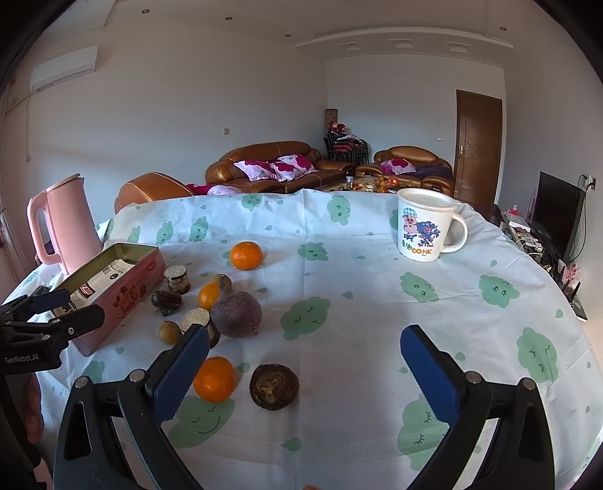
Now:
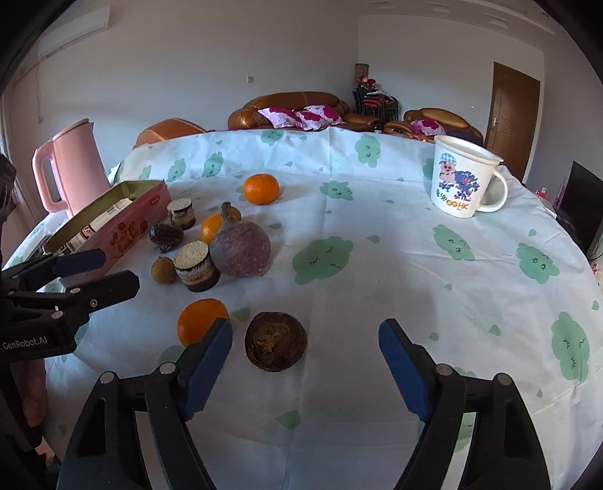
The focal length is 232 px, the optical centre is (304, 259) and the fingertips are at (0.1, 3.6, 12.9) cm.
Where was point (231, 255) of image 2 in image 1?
[230, 321]
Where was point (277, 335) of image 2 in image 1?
[275, 381]
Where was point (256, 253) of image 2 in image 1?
[251, 318]
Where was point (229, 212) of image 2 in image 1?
[225, 284]
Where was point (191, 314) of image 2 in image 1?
[204, 371]
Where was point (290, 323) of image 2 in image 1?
[284, 371]
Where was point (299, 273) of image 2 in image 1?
[287, 331]
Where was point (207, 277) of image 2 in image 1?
[210, 338]
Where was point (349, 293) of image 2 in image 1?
[330, 344]
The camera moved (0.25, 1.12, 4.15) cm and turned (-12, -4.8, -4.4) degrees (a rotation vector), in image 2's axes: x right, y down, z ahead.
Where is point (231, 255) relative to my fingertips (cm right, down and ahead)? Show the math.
Same point in image 1: (230, 321)
Lens distortion: too large to triangulate
Depth ≈ 16.1 cm
Right of the camera ≈ -5.3 cm
Down from the camera ≈ -0.3 cm
From the fingertips = (right, down, depth) − fingertips = (-5.3, -0.3, 16.1) − (0.1, 3.6, 12.9) = (-5.4, -3.9, 3.2) cm
Is that point where the fingertips would close? no
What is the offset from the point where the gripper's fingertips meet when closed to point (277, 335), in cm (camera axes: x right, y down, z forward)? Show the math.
Same point in image 1: (275, 381)
Lens distortion: too large to triangulate
Depth ≈ 12.6 cm
Right of the camera ≈ -1.5 cm
Down from the camera ≈ 4.3 cm
From the fingertips = (right, down, depth) − fingertips = (-1.5, 4.3, 12.6) − (0.1, 3.6, 12.9) = (-1.6, 0.7, -0.3) cm
Is that point where the fingertips would close? yes
